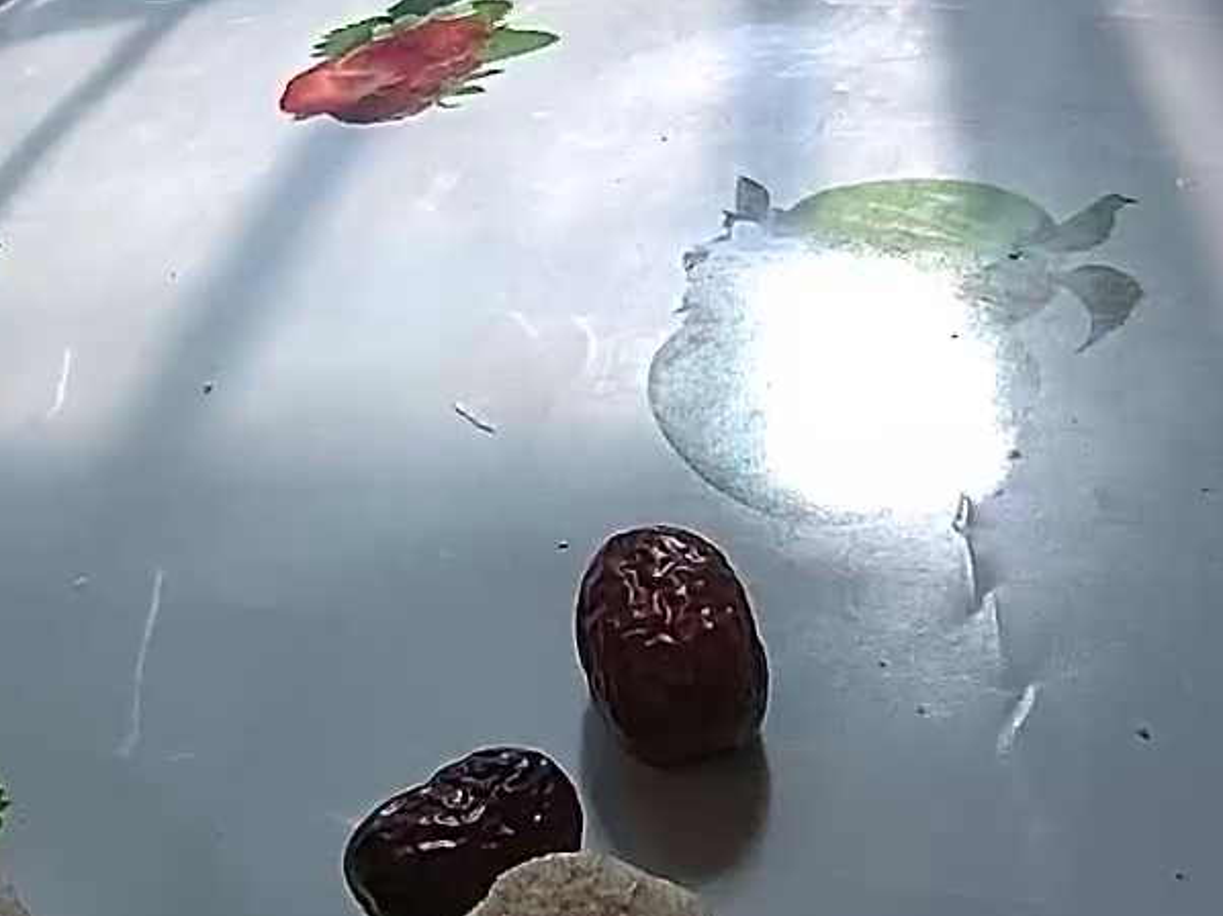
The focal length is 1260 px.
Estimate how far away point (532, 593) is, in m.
0.17
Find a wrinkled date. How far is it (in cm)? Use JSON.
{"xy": [677, 673], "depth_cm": 14.3}
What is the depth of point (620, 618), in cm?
14.8
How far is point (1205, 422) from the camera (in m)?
0.17
